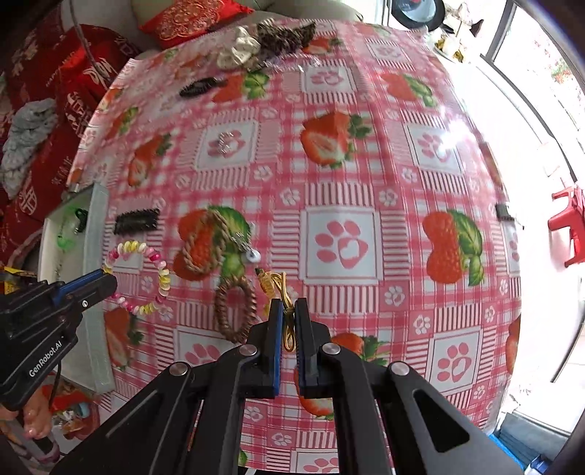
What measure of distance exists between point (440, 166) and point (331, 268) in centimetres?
17.8

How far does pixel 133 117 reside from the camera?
0.295 metres

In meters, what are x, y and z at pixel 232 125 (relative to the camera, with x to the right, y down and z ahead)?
(-0.069, -0.156, 0.248)

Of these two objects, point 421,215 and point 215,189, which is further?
point 215,189

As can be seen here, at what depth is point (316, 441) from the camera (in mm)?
160

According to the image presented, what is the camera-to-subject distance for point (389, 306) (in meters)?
0.182

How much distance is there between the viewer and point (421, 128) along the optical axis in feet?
0.712

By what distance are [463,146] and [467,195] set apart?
0.079 m

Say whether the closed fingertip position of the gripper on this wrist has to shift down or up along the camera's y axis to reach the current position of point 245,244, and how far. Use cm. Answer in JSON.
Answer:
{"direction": "up", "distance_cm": 4.1}

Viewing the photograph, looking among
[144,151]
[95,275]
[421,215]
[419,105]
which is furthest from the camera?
[144,151]

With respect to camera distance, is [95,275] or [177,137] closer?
[95,275]

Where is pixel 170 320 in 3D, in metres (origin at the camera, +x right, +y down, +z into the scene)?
(-0.122, 0.075, 0.205)

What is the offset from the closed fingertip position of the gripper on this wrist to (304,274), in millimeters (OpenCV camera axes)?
(15, -14, 70)

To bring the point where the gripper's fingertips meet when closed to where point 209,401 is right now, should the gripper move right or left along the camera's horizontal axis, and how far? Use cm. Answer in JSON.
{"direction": "left", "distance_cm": 2.4}

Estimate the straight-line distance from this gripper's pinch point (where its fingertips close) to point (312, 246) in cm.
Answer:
8.6

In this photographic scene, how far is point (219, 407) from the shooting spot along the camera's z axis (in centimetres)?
5.1

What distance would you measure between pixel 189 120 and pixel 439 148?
1.104ft

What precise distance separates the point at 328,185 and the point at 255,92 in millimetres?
187

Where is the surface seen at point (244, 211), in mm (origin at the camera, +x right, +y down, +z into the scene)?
(-42, -37, 220)

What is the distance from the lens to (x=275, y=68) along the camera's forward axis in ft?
0.882

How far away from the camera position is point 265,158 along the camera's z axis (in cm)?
23.0

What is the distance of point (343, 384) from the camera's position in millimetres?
61

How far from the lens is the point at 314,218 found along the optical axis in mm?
208

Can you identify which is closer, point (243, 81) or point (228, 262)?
point (228, 262)

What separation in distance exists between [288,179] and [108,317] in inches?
11.20

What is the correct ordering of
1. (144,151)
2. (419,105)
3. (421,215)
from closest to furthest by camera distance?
(421,215)
(419,105)
(144,151)

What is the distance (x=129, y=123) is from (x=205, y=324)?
1.258 ft
